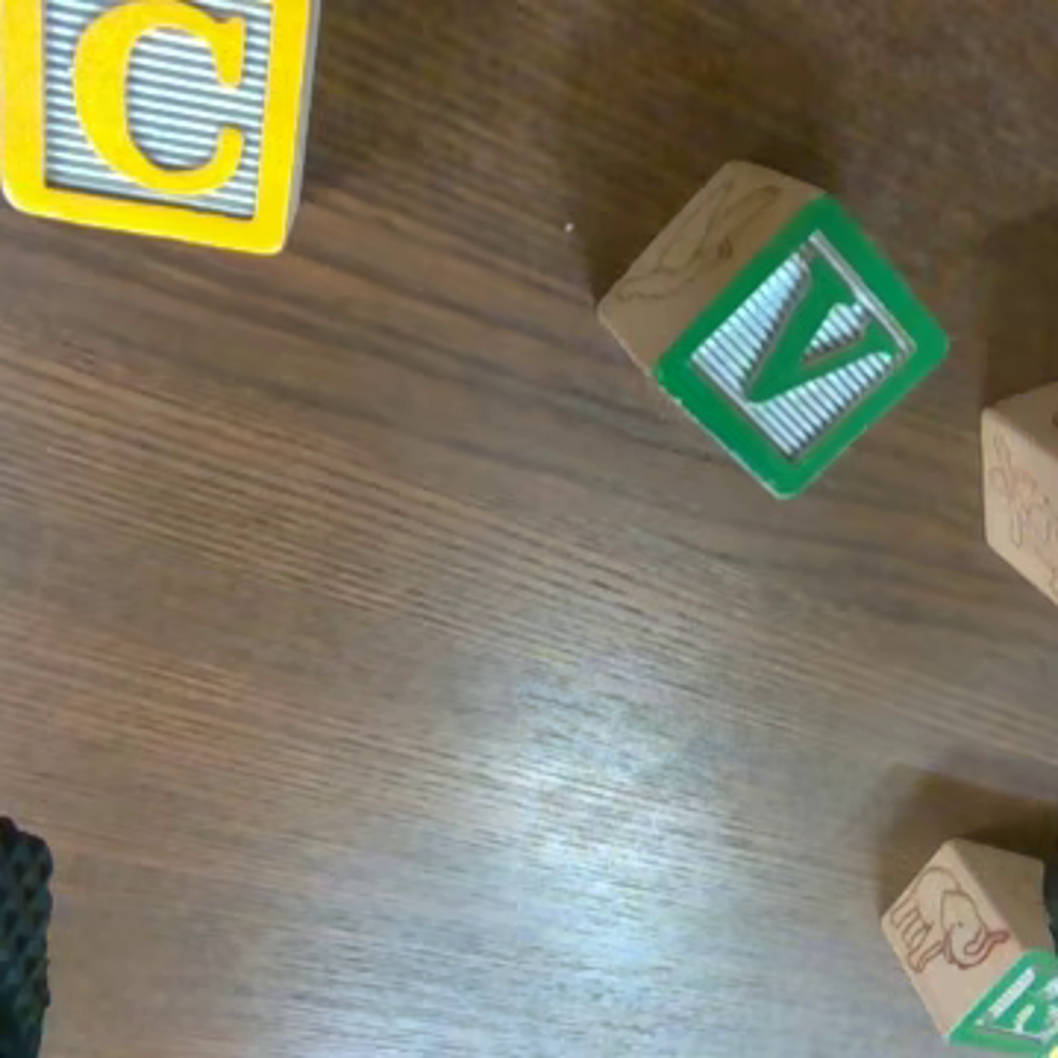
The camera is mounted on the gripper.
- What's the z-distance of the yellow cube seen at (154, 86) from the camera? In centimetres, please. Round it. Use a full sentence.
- The z-distance from the camera to the yellow cube seen at (154, 86) is 10 centimetres.
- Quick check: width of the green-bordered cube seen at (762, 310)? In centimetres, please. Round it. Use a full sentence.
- Measured across, the green-bordered cube seen at (762, 310) comes to 4 centimetres.
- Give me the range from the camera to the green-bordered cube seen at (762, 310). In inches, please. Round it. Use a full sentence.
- The green-bordered cube seen at (762, 310) is at a depth of 5 inches.
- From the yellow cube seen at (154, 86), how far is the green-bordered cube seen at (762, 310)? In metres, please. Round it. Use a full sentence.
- The green-bordered cube seen at (762, 310) lies at a distance from the yellow cube seen at (154, 86) of about 0.07 metres.
